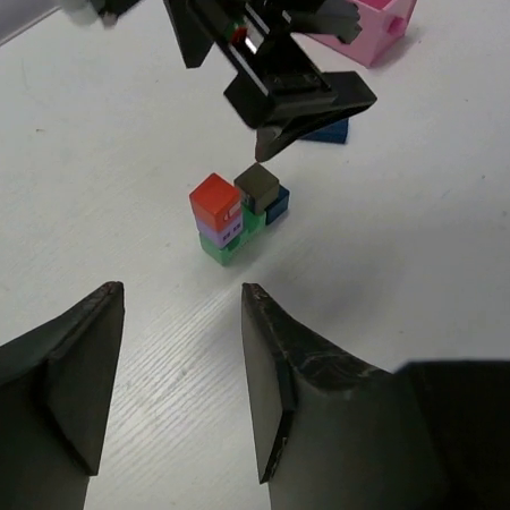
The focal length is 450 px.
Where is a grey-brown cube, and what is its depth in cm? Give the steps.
Position in the image: (256, 184)
Endpoints: (242, 173), (271, 202)
Size in the image = √((271 − 242)² + (202 − 173)²) = 41 px
Actual size ≈ 3.6 cm
Depth = focal length × actual size ÷ size in the image = 450 × 3.6 ÷ 41 = 39.5 cm
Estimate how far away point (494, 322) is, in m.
0.37
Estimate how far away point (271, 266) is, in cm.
41.3
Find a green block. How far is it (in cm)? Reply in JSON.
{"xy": [254, 223], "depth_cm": 41.0}
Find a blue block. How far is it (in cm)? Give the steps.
Position in the image: (279, 206)
Endpoints: (267, 225), (287, 191)
Size in the image = √((287 − 267)² + (225 − 191)²) = 39 px
Actual size ≈ 3.8 cm
Depth = focal length × actual size ÷ size in the image = 450 × 3.8 ÷ 39 = 43.8 cm
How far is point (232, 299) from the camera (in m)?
0.40
